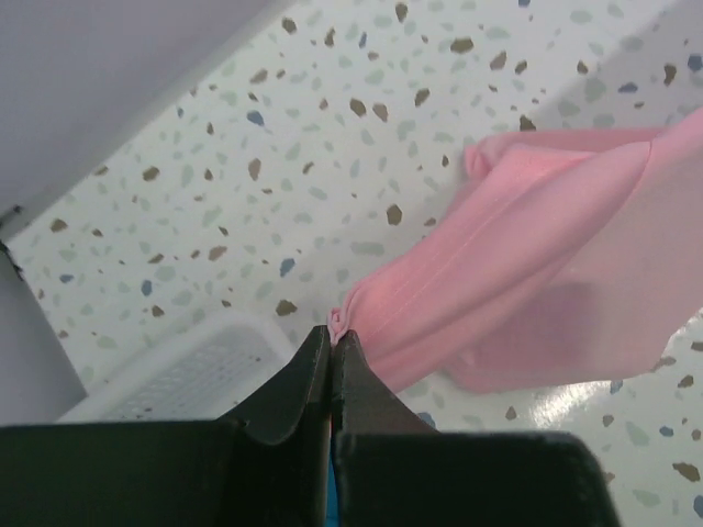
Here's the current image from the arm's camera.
1. Let me check the distance from the spot at x=490, y=153 to the spot at x=36, y=329. Report lengths in cm. Return JSON.
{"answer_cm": 48.7}
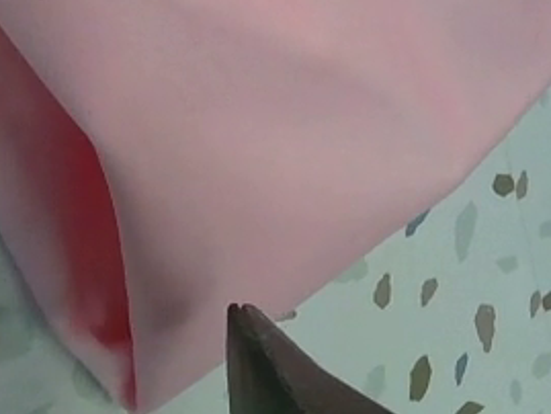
2. Let me check the distance from the spot at x=318, y=244 to the spot at x=302, y=232. Report lengths in cm. Return JSON.
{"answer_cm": 0.8}
